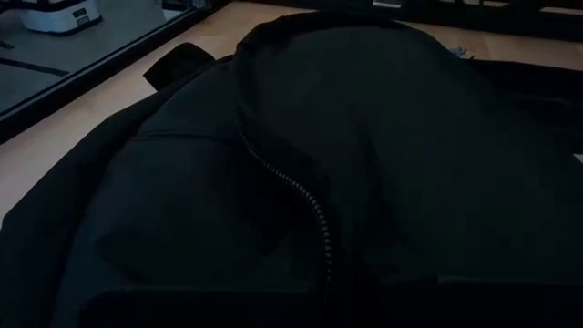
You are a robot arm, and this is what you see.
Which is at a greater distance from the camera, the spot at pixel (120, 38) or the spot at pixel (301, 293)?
spot at pixel (120, 38)
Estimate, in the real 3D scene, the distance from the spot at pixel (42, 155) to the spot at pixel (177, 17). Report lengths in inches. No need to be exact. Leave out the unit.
13
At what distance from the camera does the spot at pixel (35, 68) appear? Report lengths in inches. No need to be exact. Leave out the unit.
94
